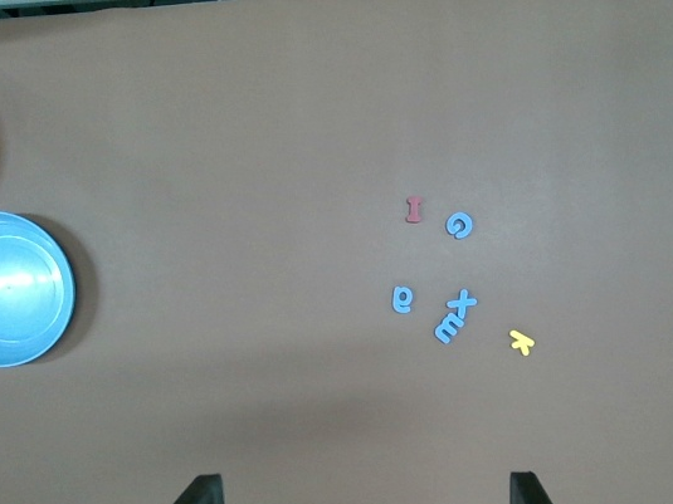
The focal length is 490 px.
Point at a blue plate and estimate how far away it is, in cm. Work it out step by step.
Position in the image: (35, 289)
Edges: (35, 224), (35, 358)
Size in the image = 358 - 224 = 134 px
Real size ≈ 17.3 cm
Distance from the camera = focal length * real size / size in the image = 490 * 17.3 / 134 = 63.3 cm
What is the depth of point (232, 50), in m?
0.61
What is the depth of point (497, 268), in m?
0.63
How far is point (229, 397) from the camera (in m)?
0.64
